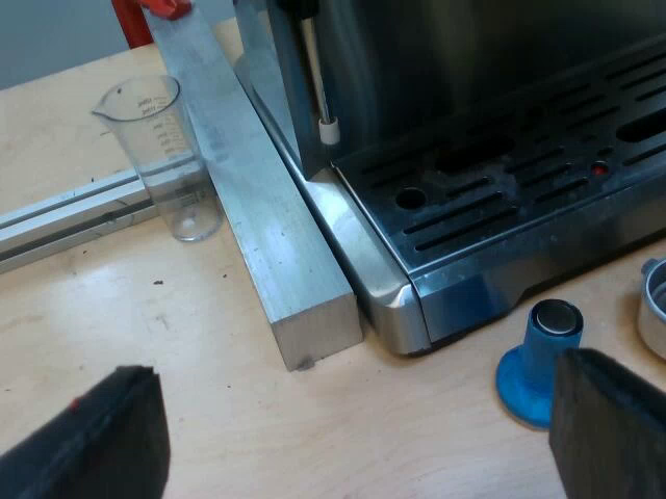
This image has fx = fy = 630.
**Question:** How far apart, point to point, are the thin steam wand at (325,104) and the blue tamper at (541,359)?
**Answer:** 19.4 cm

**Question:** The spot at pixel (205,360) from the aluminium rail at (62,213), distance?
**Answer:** 17.0 cm

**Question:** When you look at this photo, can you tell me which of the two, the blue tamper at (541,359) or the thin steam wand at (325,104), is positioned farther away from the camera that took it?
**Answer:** the thin steam wand

